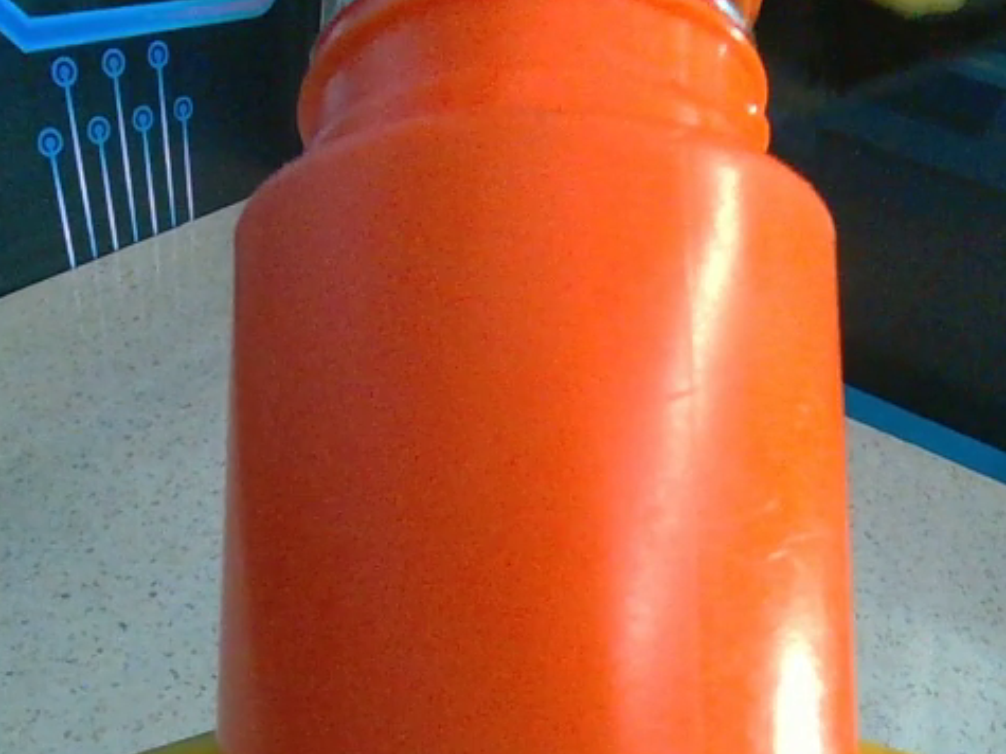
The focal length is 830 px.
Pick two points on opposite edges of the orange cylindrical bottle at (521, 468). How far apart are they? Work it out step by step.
Actual span ≈ 4.4 cm
Endpoints: (231, 468), (843, 468)
Span in the image = 843 − 231 = 612 px
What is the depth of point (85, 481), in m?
0.419
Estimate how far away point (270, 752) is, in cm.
5.4
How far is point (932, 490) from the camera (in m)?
0.562
